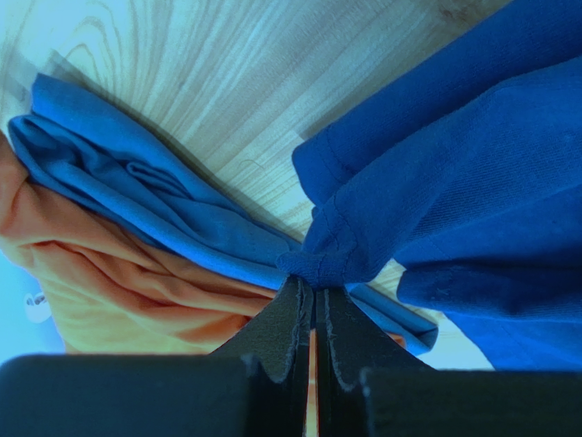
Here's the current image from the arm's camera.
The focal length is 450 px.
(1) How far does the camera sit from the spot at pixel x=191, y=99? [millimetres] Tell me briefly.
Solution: Roughly 191 millimeters from the viewpoint.
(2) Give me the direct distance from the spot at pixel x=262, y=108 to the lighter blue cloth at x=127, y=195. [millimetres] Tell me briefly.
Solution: Roughly 80 millimeters in a straight line.
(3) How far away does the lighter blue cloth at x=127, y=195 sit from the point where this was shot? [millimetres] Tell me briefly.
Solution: It's roughly 213 millimeters from the lens.
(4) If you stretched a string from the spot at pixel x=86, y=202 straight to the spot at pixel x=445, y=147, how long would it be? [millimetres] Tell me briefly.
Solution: Estimated: 162 millimeters.
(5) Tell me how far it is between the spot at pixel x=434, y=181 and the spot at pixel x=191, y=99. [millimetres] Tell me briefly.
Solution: I get 110 millimeters.
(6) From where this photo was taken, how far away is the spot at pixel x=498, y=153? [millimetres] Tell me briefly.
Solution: Close to 127 millimeters.
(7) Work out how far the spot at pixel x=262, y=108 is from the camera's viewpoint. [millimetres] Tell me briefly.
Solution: Roughly 178 millimeters.
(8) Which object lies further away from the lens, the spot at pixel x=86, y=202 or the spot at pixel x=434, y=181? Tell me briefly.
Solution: It's the spot at pixel x=86, y=202.
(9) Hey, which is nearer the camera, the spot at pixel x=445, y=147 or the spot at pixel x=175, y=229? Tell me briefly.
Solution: The closer one is the spot at pixel x=445, y=147.
